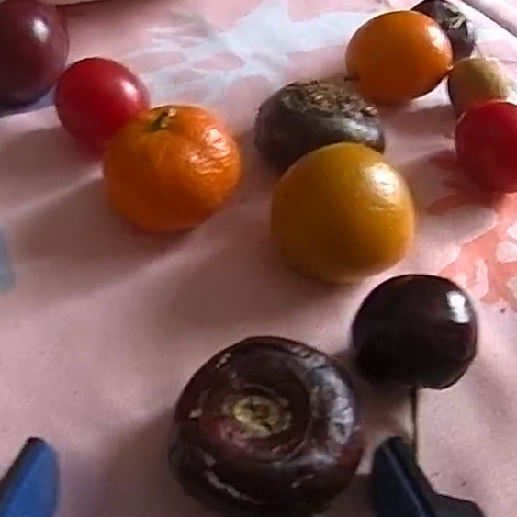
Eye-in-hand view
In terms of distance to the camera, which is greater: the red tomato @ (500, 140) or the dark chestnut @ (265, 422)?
the red tomato
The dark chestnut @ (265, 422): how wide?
around 3.9cm
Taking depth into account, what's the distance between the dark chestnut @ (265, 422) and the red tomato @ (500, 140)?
around 11.8cm
